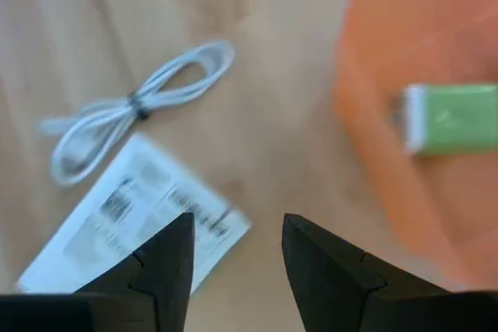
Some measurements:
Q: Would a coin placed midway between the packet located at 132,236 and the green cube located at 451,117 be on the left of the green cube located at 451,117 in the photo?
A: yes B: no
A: A: yes
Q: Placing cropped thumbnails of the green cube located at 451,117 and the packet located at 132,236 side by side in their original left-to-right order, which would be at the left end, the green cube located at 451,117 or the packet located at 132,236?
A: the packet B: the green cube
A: A: the packet
